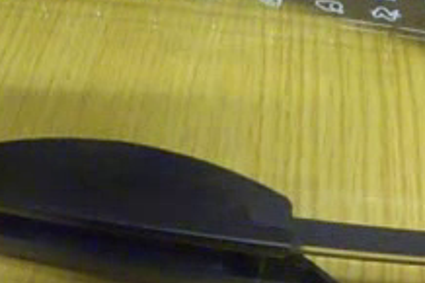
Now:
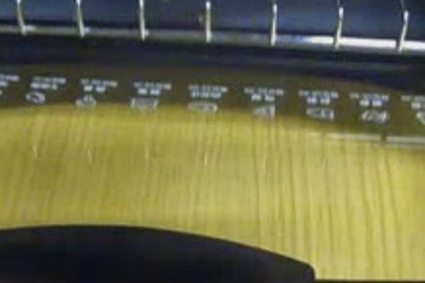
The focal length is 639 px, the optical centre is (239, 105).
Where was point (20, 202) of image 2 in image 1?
[2, 77]
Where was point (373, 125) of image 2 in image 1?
[383, 24]
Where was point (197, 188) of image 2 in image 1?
[193, 75]
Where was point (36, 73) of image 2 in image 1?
out of view
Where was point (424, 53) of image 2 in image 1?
out of view
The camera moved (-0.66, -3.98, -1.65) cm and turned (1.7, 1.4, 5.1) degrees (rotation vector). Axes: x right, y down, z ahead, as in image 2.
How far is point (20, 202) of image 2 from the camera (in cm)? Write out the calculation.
Same point in image 1: (2, 77)
Lens distortion: too large to triangulate
Depth by eye ≈ 23.4 cm
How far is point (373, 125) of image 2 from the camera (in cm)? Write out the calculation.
Same point in image 1: (383, 24)
Lens distortion: too large to triangulate
Depth by eye ≈ 26.2 cm
